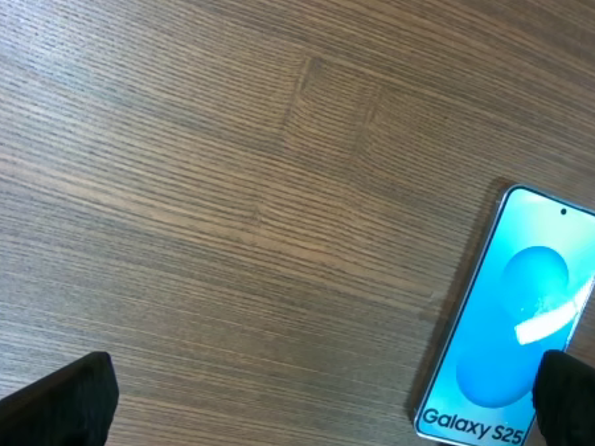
the phone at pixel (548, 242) distance (gripper tips) ... 7.2 in.
